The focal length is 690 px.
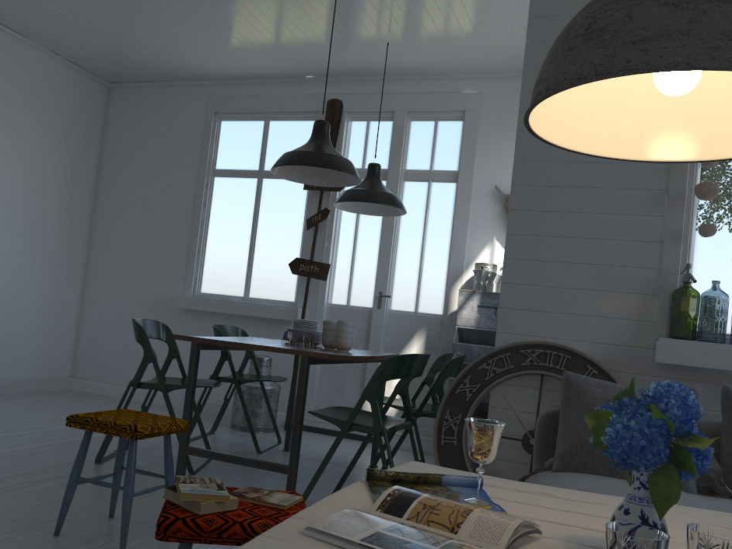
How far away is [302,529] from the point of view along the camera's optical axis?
1.27 metres

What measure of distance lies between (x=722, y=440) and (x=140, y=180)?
21.9 feet

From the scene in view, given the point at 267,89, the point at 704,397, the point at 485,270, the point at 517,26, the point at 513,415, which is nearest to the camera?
the point at 704,397

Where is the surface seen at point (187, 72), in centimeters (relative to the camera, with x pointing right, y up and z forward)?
(-197, 222, 762)

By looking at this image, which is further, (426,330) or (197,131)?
(197,131)

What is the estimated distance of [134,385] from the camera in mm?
4570

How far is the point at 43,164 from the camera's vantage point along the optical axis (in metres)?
7.44

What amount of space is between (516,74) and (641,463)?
5901 mm

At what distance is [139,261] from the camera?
7.87 metres

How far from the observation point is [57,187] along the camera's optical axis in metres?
7.63

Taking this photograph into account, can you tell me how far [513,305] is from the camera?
4.10 metres

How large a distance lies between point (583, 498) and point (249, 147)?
251 inches

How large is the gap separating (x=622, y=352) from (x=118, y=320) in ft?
19.3

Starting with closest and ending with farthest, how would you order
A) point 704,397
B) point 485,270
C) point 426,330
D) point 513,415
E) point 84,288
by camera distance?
point 704,397 → point 513,415 → point 485,270 → point 426,330 → point 84,288

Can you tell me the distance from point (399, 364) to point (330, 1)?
10.8 feet

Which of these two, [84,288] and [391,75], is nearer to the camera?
[391,75]

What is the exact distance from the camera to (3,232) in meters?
7.00

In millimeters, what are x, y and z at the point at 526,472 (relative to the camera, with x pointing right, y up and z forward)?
(925, -1144, 3970)

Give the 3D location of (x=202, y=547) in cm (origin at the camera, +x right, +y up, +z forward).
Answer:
(-76, -127, 317)

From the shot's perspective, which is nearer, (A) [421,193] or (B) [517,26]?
(B) [517,26]

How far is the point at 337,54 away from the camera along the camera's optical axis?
667 centimetres

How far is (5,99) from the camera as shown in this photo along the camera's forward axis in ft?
22.7

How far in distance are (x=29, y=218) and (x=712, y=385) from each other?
6.62m
